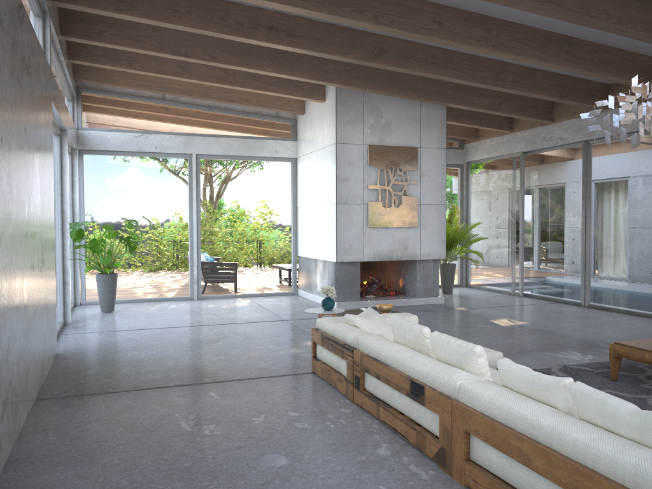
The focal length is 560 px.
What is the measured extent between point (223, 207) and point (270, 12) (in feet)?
14.8

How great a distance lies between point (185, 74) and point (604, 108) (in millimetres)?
6449

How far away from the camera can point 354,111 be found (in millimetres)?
9138

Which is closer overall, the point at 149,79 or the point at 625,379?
the point at 625,379

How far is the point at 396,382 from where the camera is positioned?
364 centimetres

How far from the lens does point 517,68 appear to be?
26.4 feet

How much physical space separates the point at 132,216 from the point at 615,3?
7.95m

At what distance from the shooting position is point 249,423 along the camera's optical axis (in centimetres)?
390

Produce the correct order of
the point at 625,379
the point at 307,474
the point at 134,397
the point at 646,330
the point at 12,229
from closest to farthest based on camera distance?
the point at 307,474
the point at 12,229
the point at 134,397
the point at 625,379
the point at 646,330

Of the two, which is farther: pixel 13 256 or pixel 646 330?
pixel 646 330

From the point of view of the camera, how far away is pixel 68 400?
4.43 metres

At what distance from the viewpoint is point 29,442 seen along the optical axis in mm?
3571

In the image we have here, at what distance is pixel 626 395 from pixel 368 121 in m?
5.97

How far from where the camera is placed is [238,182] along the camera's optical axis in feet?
35.1

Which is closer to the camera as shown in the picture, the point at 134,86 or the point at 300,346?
the point at 300,346

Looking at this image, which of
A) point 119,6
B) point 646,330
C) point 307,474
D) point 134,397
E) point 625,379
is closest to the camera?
point 307,474

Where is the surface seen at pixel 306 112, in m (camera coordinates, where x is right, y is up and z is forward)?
(-0.36, 2.44, 10.42)

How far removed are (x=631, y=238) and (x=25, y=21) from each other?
825 centimetres

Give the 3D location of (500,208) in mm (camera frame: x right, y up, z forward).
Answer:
(3486, 720, 11305)

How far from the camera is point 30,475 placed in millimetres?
3096

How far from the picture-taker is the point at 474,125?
10490mm

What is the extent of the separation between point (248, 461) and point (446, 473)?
3.68 ft

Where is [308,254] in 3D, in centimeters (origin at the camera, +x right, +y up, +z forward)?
(-32, -18, 1044)
